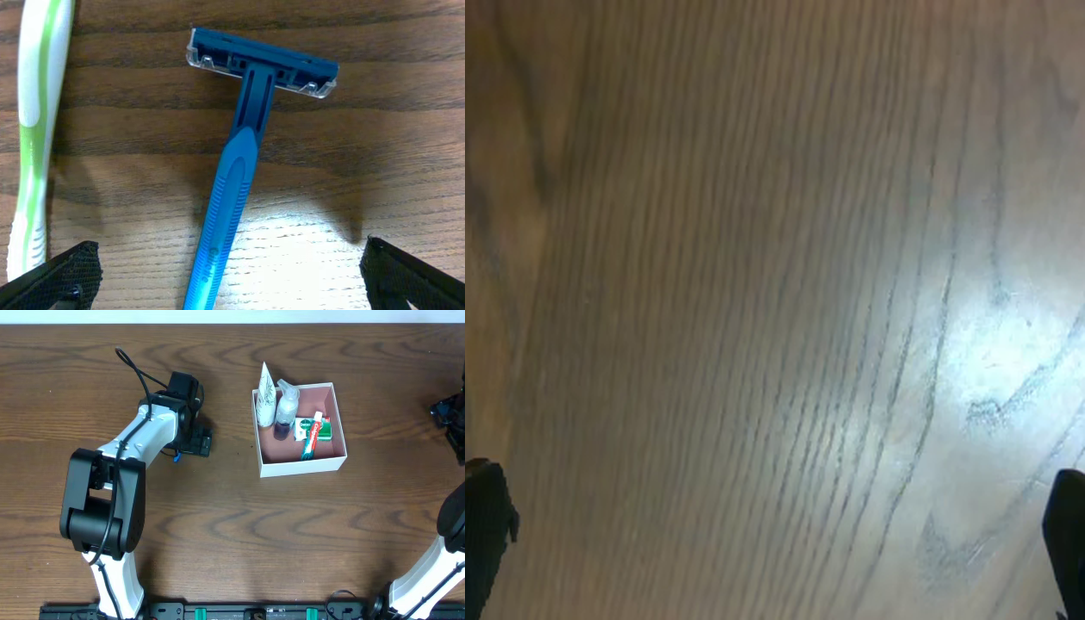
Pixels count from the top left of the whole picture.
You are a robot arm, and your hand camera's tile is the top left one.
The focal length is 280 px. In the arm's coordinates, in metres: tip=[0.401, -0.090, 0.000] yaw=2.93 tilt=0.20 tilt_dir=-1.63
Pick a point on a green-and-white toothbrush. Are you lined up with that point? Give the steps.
Green-and-white toothbrush: at (38, 129)
Going straight down, the gripper lands at: (222, 254)
Gap right in the image ≈ -0.057 m
Gap up in the image ≈ 0.043 m
Image right, in the arm's axes = (cos(yaw), sin(yaw)) = (cos(2.93), sin(2.93)) = (-0.978, 0.210)
Image up, in the arm's axes = (-sin(yaw), cos(yaw)) = (-0.210, -0.978)
Move = gap right * image right + gap up * image up = -0.057 * (-0.978, 0.210) + 0.043 * (-0.210, -0.978) = (0.047, -0.054) m
Target = tip + move = (0.401, -0.090) + (0.047, -0.054) = (0.448, -0.144) m
Distance to move = sqrt(0.047^2 + (-0.054)^2) = 0.072 m
Lined up (within 0.02 m)? 0.072 >= 0.02, so no
